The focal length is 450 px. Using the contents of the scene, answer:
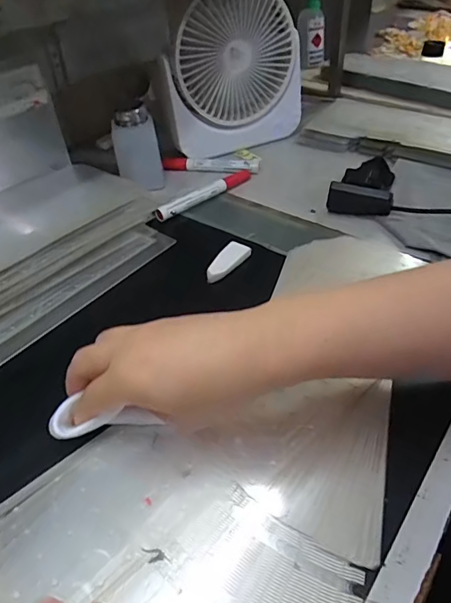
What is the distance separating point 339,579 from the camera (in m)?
0.250

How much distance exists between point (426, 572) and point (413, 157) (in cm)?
49.5

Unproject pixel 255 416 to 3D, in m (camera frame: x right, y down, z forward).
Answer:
(0.021, 0.081, 0.320)

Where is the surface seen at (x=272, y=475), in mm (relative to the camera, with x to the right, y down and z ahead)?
(30, 111, 291)

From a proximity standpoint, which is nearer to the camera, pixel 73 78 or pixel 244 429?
pixel 244 429

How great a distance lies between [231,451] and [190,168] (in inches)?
16.89

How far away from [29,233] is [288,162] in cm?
34.5

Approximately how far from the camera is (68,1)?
0.341 meters

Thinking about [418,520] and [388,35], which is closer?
[418,520]

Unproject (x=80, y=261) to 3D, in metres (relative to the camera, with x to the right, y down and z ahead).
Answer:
(-0.141, -0.039, 0.448)

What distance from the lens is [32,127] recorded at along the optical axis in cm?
50.5

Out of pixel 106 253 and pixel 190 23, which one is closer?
pixel 106 253

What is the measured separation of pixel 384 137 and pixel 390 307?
0.447 m

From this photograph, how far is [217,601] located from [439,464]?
6.38 inches

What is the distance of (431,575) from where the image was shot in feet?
0.819

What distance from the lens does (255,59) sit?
1.902ft

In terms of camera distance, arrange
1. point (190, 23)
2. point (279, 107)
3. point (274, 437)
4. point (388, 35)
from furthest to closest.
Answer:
point (388, 35) → point (279, 107) → point (190, 23) → point (274, 437)

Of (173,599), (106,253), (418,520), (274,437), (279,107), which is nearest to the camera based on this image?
(173,599)

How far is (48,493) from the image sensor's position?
0.300 meters

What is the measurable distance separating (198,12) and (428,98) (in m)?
0.432

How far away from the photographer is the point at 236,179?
0.583 m

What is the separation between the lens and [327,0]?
81.4 centimetres

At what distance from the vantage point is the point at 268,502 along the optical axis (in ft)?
0.916
